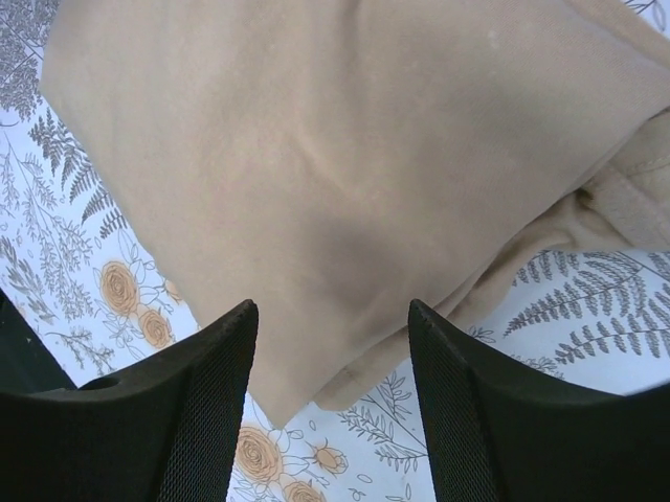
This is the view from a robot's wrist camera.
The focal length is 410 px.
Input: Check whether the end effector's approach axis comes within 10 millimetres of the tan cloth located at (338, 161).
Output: Nope.
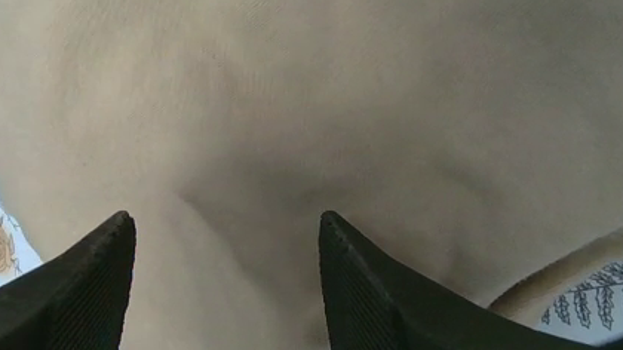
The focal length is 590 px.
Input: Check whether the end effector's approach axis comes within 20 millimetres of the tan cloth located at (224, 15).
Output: Nope.
